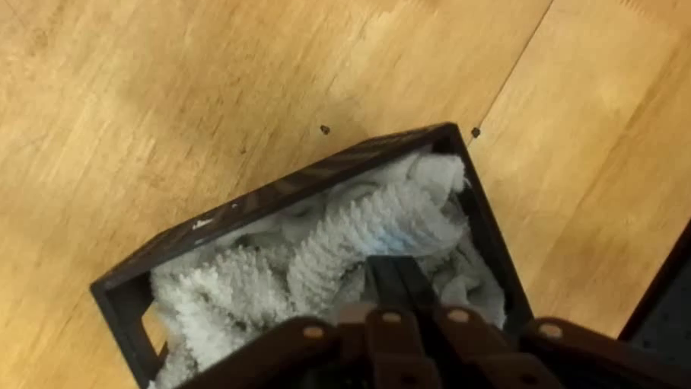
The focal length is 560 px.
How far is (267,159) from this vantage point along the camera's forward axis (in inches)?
12.53

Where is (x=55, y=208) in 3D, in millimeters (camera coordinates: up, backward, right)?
(-8, -300, -162)

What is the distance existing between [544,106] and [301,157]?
0.482 ft

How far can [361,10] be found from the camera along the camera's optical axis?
1.059ft

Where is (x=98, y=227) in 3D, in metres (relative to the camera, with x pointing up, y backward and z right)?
(-0.018, -0.304, -0.140)

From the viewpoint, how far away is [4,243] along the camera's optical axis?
0.296m

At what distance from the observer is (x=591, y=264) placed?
1.165ft

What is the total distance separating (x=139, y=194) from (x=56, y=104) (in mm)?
66

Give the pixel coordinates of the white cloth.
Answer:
[230,296]

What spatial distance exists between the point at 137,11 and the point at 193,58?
39mm

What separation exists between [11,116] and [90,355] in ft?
0.467

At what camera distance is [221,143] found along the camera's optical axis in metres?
0.313

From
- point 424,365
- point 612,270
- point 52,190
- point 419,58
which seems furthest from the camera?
point 612,270

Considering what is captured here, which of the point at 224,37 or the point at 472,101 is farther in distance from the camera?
the point at 472,101

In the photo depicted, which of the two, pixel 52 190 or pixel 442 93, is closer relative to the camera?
pixel 52 190

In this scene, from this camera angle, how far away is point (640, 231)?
0.359 m

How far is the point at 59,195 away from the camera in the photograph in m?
0.300

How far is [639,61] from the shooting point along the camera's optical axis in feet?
1.155
